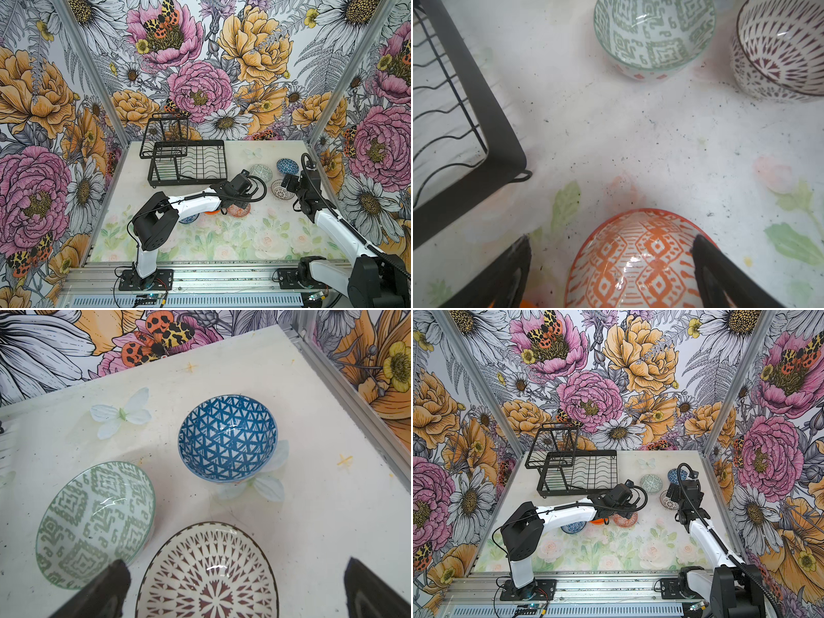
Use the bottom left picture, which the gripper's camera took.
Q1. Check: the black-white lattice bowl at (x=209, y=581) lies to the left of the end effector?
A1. Yep.

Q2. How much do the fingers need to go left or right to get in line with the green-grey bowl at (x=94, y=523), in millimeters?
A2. 174mm to the left.

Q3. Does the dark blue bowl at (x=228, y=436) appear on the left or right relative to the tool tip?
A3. Left.

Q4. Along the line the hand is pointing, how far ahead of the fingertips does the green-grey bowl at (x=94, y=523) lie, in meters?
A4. 0.135m.

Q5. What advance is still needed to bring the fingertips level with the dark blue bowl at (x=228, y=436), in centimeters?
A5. 21.7cm.

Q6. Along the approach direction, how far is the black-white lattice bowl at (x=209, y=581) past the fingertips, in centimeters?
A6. 7.7cm.

